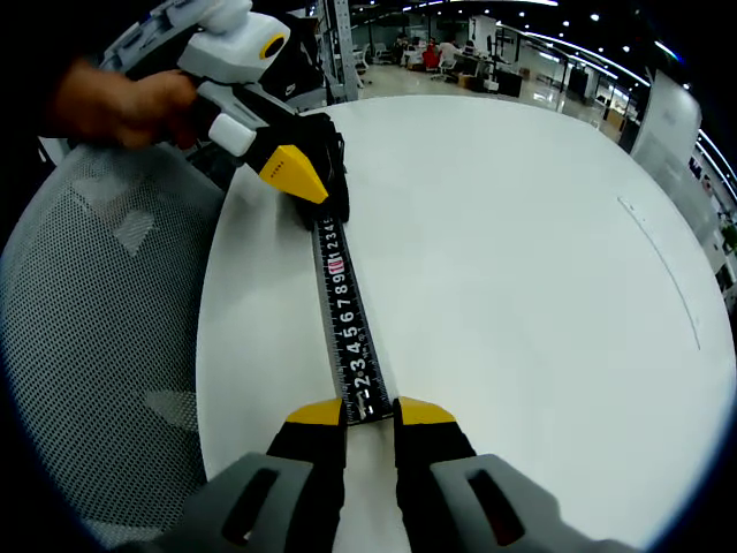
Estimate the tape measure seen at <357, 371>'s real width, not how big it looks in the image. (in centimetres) About 2.5 cm
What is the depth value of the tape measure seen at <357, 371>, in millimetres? About 121 mm
